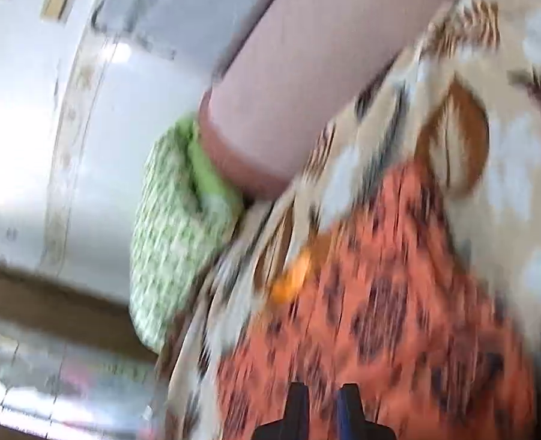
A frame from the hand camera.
pixel (467, 44) to pixel (241, 395) dist (inches) ... 22.5
pixel (467, 44) z distance from camera (inches) ... 15.0
pixel (4, 350) distance from lens (inches) ... 40.9
pixel (241, 395) distance to camera (inches) ... 19.5
farther item, pixel (112, 434) vs pixel (217, 146) ... pixel (112, 434)
